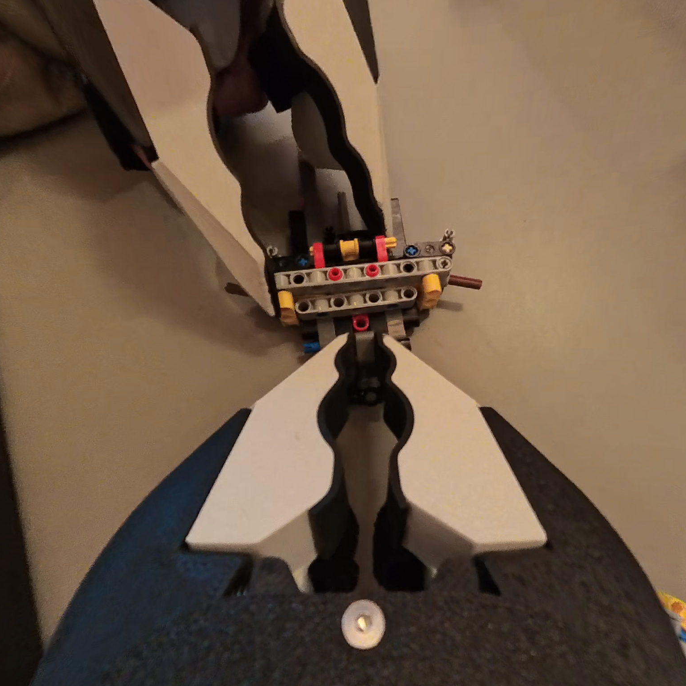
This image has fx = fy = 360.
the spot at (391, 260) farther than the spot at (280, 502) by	3.6 inches
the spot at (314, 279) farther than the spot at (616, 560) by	4.2 inches
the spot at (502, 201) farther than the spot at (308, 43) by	2.2 inches
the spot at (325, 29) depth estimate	5.6 inches
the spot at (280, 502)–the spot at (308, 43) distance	6.1 inches
